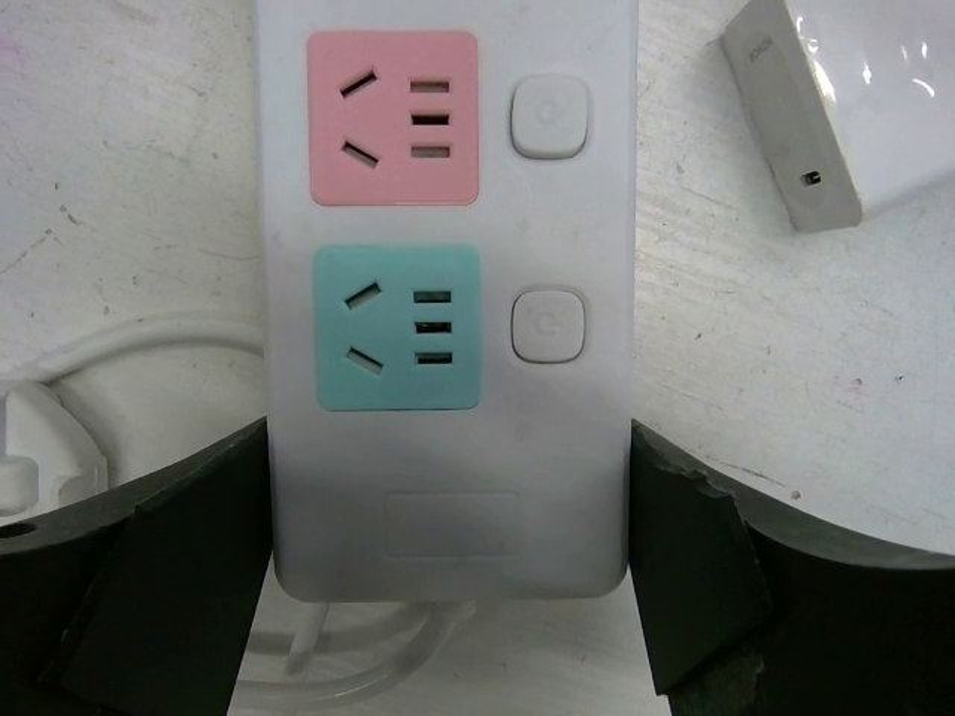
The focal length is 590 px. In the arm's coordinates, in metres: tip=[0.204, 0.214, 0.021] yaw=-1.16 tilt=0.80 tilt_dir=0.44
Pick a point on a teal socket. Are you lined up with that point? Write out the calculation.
Teal socket: pixel (396, 309)
Going straight down, the gripper lands at: (453, 431)
Offset right in the picture ≈ -0.009 m
Offset up in the picture ≈ 0.031 m
Picture right, in the arm's axes = (cos(yaw), sin(yaw)) = (cos(-1.16), sin(-1.16)) = (0.399, -0.917)
Picture up, in the arm's axes = (-sin(yaw), cos(yaw)) = (0.917, 0.399)
Move = offset right × picture right + offset up × picture up = -0.009 × (0.399, -0.917) + 0.031 × (0.917, 0.399) = (0.025, 0.021) m
Goal = tip + move = (0.204, 0.214) + (0.025, 0.021) = (0.229, 0.235) m
Distance to move = √(0.025² + 0.021²) = 0.033 m
Lined up (within 0.02 m)? 0.033 ≥ 0.02, so no
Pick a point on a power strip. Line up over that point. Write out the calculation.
Power strip: pixel (449, 142)
Going straight down, the gripper lands at: (453, 431)
Offset right in the picture ≈ 0.002 m
Offset up in the picture ≈ 0.065 m
Picture right, in the arm's axes = (cos(yaw), sin(yaw)) = (cos(-1.16), sin(-1.16)) = (0.399, -0.917)
Picture up, in the arm's axes = (-sin(yaw), cos(yaw)) = (0.917, 0.399)
Move = offset right × picture right + offset up × picture up = 0.002 × (0.399, -0.917) + 0.065 × (0.917, 0.399) = (0.060, 0.024) m
Goal = tip + move = (0.204, 0.214) + (0.060, 0.024) = (0.264, 0.238) m
Distance to move = √(0.060² + 0.024²) = 0.065 m
Lined up before moving (within 0.02 m)? 0.065 ≥ 0.02, so no
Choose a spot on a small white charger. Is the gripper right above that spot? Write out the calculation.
Small white charger: pixel (846, 82)
Going straight down, the gripper lands at: (453, 431)
Offset right in the picture ≈ 0.084 m
Offset up in the picture ≈ 0.079 m
Picture right, in the arm's axes = (cos(yaw), sin(yaw)) = (cos(-1.16), sin(-1.16)) = (0.399, -0.917)
Picture up, in the arm's axes = (-sin(yaw), cos(yaw)) = (0.917, 0.399)
Move = offset right × picture right + offset up × picture up = 0.084 × (0.399, -0.917) + 0.079 × (0.917, 0.399) = (0.106, -0.046) m
Goal = tip + move = (0.204, 0.214) + (0.106, -0.046) = (0.310, 0.168) m
Distance to move = √(0.106² + (-0.046)²) = 0.116 m
Lined up (within 0.02 m)? 0.116 ≥ 0.02, so no
